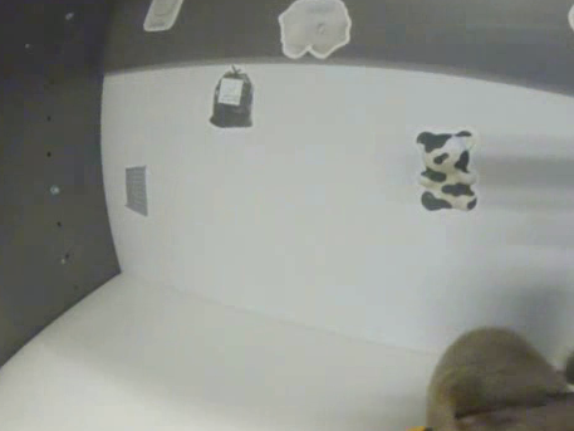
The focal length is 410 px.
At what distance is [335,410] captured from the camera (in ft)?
0.74

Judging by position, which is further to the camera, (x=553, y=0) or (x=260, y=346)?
(x=260, y=346)

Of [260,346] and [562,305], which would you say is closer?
[562,305]

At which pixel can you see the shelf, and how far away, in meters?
(184, 393), 0.249 meters

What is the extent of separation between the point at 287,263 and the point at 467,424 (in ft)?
0.59

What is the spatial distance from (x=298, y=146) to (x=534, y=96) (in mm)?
139

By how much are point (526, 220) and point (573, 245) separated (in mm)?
33

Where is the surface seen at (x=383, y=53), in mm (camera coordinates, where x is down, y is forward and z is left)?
(-101, 203, -43)

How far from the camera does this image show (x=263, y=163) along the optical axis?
264 mm

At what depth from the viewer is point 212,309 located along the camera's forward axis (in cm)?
33.5

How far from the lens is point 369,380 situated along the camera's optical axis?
0.25m

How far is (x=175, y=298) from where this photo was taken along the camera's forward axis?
355 millimetres

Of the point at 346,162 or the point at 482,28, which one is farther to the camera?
the point at 346,162

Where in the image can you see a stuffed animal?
(499,381)

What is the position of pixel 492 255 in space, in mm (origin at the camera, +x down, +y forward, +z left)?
(26, 207, -117)

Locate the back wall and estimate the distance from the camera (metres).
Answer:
[449,166], 0.205 metres

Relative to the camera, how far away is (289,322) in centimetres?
30.2

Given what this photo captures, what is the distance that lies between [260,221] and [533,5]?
0.726ft

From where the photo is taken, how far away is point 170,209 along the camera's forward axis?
32.1 centimetres

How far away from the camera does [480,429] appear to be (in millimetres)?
114
